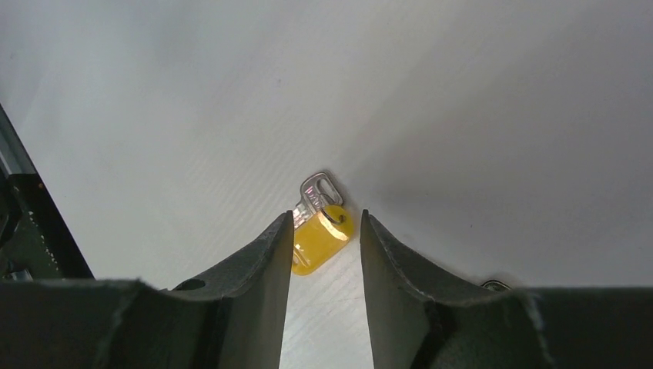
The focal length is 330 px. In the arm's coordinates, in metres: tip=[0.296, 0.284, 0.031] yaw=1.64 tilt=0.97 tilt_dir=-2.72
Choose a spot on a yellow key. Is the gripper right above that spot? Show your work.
Yellow key: at (325, 232)
Where the gripper would land: (340, 218)
Gap right in the picture ≈ -0.009 m
Gap up in the picture ≈ -0.007 m
Picture right, in the arm's axes = (cos(yaw), sin(yaw)) = (cos(1.64), sin(1.64)) = (-0.069, 0.998)
Picture up, in the arm's axes = (-sin(yaw), cos(yaw)) = (-0.998, -0.069)
Move = gap right · picture right + gap up · picture up = -0.009 · (-0.069, 0.998) + (-0.007) · (-0.998, -0.069) = (0.008, -0.008) m
New position = tip + move = (0.296, 0.284) + (0.008, -0.008) = (0.304, 0.276) m
Length of the move = √(0.008² + (-0.008)²) = 0.011 m
Lined up (within 0.02 m)? 0.011 < 0.02, so yes
